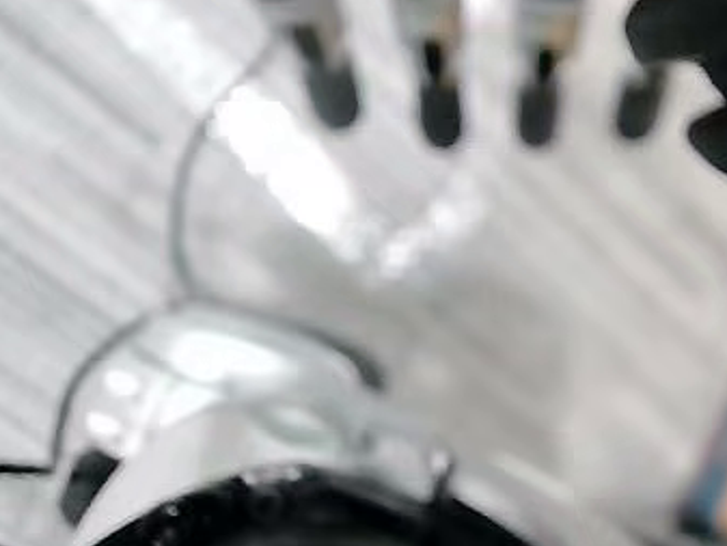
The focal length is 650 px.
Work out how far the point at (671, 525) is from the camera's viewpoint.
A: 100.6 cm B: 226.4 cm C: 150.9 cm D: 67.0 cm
D
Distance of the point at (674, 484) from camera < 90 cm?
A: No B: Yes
B
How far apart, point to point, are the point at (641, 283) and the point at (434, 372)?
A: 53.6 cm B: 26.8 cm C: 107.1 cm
B
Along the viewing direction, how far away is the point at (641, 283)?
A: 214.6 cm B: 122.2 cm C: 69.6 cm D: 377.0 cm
C
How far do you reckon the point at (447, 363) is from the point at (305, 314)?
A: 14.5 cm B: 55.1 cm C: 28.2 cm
A
